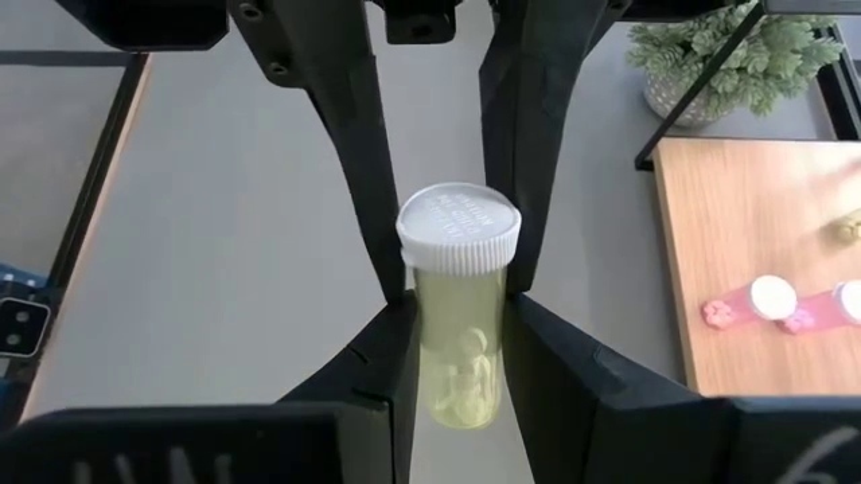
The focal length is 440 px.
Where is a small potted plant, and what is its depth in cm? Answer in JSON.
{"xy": [770, 69], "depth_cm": 33.6}
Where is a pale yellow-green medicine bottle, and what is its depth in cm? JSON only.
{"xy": [459, 219], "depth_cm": 8.9}
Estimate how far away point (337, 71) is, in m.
0.091
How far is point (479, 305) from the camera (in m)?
0.092
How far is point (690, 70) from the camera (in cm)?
35.3
